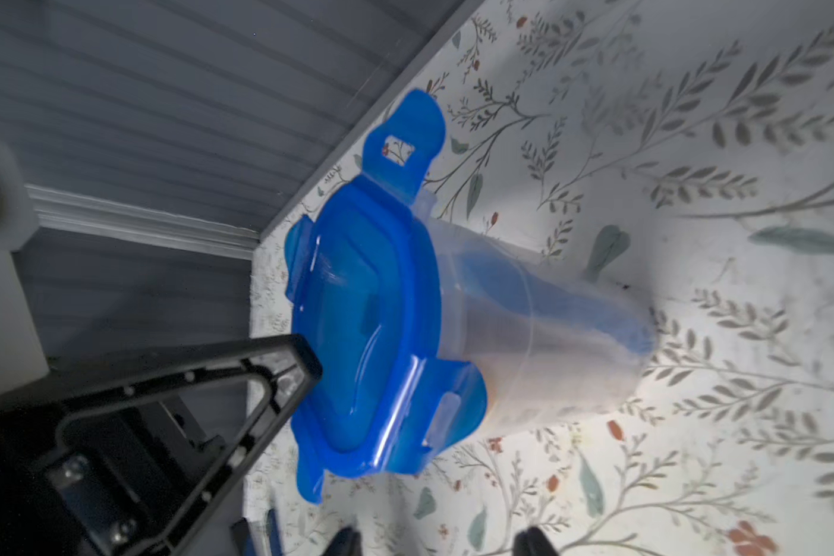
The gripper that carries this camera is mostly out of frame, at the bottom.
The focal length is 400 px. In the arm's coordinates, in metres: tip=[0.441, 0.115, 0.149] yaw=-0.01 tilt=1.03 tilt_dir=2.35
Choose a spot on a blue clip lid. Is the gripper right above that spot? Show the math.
Blue clip lid: pixel (396, 403)
Going straight down, the gripper lands at: (678, 480)
Error right in the image ≈ -0.007 m
Error up in the image ≈ 0.032 m
Image right, in the arm's axes = (cos(yaw), sin(yaw)) = (cos(-0.01), sin(-0.01)) = (1.000, -0.010)
Image up, in the arm's axes = (-sin(yaw), cos(yaw)) = (0.010, 1.000)
Move = error right * image right + error up * image up = -0.007 * (1.000, -0.010) + 0.032 * (0.010, 1.000) = (-0.007, 0.032) m
Goal = tip + move = (0.441, 0.115) + (-0.007, 0.032) = (0.434, 0.147) m
Distance to move = sqrt((-0.007)^2 + 0.032^2) = 0.033 m
Lined up (within 0.02 m)? 0.033 >= 0.02, so no
